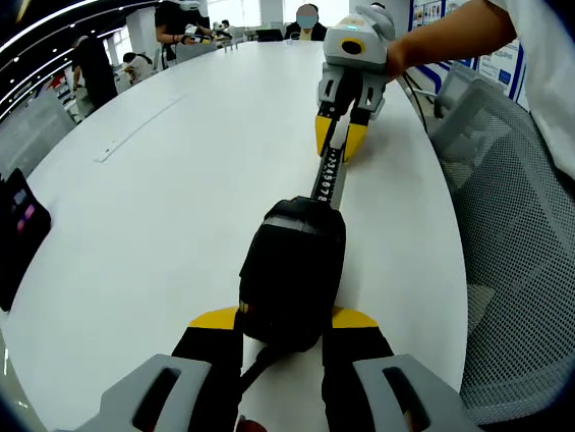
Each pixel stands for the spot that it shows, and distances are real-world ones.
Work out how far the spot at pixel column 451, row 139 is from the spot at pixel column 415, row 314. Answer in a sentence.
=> It's about 30.9 cm.
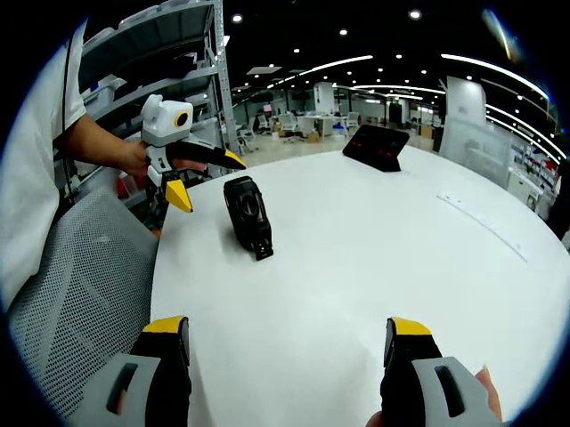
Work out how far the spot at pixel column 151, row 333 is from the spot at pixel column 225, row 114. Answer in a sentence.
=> It's about 106.2 cm.
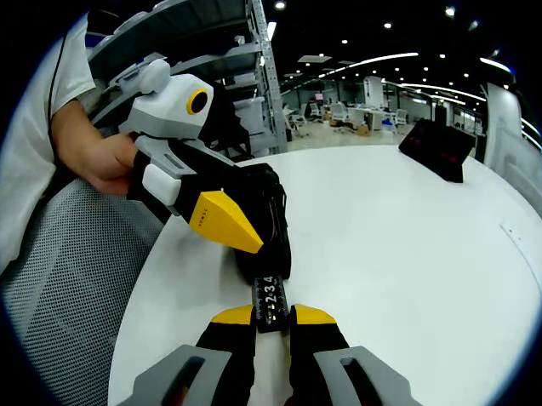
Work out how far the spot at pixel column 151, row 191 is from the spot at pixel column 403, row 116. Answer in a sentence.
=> It's about 592.8 cm.
